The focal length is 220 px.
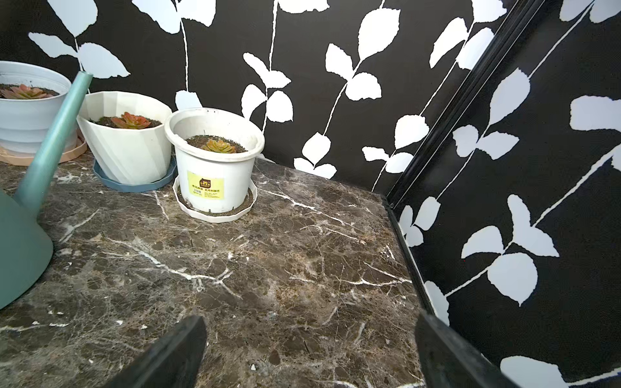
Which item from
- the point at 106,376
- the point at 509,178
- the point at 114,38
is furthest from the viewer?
the point at 114,38

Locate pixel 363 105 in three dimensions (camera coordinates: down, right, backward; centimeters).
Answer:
(-23.6, 14.9, -58.5)

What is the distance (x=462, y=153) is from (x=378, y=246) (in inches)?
11.90

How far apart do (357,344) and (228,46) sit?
629 mm

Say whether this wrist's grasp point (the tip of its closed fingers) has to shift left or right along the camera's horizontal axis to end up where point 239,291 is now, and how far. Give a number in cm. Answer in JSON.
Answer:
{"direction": "left", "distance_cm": 10.9}

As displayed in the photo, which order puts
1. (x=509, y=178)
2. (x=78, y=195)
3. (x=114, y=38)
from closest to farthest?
(x=78, y=195), (x=509, y=178), (x=114, y=38)

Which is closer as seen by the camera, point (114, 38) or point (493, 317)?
point (493, 317)

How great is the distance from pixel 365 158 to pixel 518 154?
13.66 inches

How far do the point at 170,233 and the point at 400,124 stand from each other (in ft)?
2.000

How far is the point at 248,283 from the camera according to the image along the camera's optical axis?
363 mm

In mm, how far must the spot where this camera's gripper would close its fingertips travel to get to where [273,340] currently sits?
265

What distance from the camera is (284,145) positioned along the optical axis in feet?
2.144

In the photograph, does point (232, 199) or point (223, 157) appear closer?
point (223, 157)

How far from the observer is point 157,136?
38.1 cm

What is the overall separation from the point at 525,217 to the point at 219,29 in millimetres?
708

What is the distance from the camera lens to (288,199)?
0.551 metres

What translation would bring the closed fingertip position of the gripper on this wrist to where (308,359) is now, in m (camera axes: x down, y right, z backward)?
(0.163, 0.001, -0.217)

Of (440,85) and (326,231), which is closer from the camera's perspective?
(326,231)

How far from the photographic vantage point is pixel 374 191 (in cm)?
75.3

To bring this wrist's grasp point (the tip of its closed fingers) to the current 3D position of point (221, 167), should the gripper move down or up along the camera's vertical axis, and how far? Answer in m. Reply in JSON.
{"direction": "up", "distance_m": 0.101}

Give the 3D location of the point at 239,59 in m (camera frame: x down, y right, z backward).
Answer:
(-0.314, -0.163, -0.523)

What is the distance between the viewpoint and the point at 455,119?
578mm

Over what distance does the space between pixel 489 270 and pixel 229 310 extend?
1.570 ft

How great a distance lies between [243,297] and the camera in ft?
1.129

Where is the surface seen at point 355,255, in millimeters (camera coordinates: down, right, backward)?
(117, 106, -486)

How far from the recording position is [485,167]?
47.6cm

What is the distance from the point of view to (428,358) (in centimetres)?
8.3
